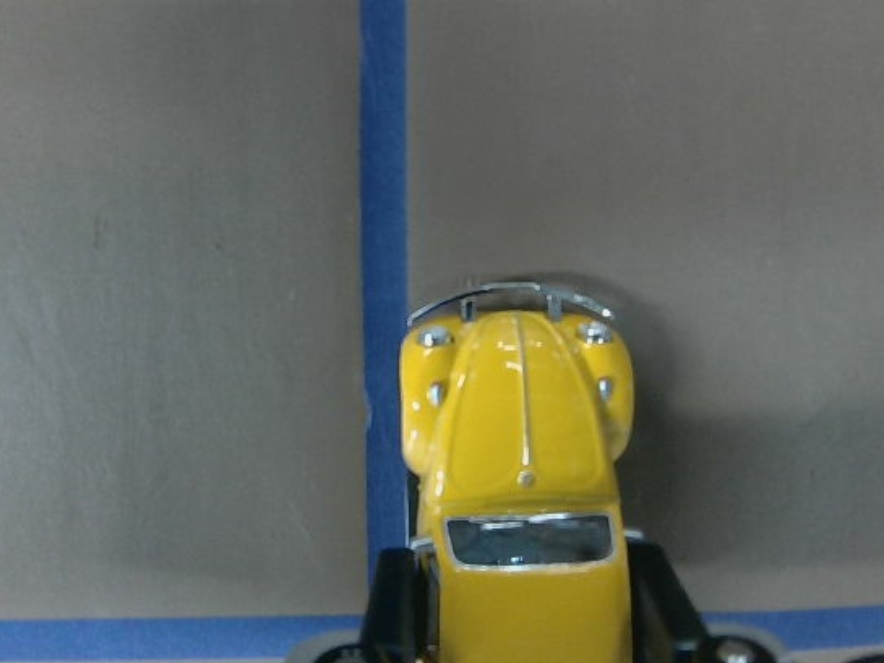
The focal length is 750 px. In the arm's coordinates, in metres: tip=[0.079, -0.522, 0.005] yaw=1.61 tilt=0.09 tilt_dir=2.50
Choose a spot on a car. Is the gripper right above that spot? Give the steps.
Car: pixel (521, 454)
Spot straight below the gripper: (518, 596)
Error right in the image: about -0.001 m
Error up in the image: about 0.034 m
Image right, in the arm's axes = (cos(yaw), sin(yaw)) = (cos(1.61), sin(1.61)) = (-0.039, 0.999)
Image up, in the arm's axes = (-sin(yaw), cos(yaw)) = (-0.999, -0.039)
Move = error right * image right + error up * image up = -0.001 * (-0.039, 0.999) + 0.034 * (-0.999, -0.039) = (-0.034, -0.002) m
New position = tip + move = (0.079, -0.522) + (-0.034, -0.002) = (0.045, -0.524) m
Length of the move = sqrt((-0.034)^2 + (-0.002)^2) = 0.034 m
Lined up (within 0.02 m)? 0.034 >= 0.02, so no
